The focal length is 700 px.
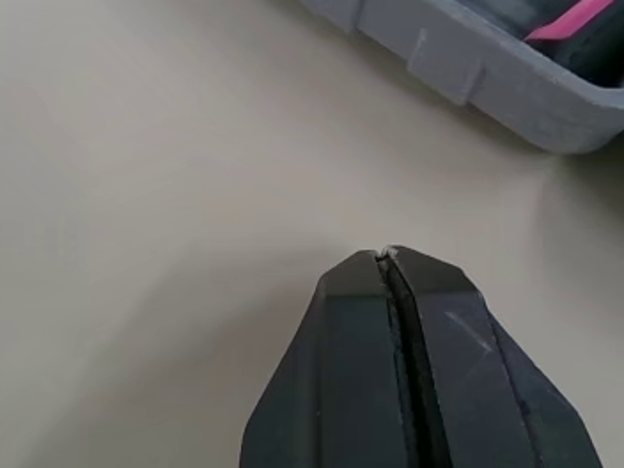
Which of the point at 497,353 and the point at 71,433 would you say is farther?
the point at 71,433

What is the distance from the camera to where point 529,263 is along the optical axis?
119mm

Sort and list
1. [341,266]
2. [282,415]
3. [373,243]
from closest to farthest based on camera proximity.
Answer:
[282,415]
[341,266]
[373,243]

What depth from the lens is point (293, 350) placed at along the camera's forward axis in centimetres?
8.1

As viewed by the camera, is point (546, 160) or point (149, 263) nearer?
point (149, 263)

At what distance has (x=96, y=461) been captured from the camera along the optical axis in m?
0.09

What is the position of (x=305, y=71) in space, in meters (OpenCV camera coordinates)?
(-0.001, -0.031, 0.132)

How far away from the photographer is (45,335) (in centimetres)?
10.1

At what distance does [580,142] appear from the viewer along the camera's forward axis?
0.12 meters

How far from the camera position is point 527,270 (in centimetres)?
11.8

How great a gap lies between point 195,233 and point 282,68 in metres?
0.04

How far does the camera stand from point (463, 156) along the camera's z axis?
12.7cm

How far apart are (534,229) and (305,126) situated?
0.04 m

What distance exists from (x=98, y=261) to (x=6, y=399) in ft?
0.08

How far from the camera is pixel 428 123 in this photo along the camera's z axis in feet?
0.42

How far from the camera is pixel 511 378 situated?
0.07 metres

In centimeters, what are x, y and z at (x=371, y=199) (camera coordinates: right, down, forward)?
(1.0, -0.6, 11.9)

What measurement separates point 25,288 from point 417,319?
61 millimetres

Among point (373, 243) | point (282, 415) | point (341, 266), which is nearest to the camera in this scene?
point (282, 415)

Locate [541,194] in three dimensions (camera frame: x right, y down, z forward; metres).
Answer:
(0.042, -0.007, 0.127)

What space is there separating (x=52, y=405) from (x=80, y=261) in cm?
2.2

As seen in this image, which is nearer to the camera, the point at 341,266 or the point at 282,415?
the point at 282,415

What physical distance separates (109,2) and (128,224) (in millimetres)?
48
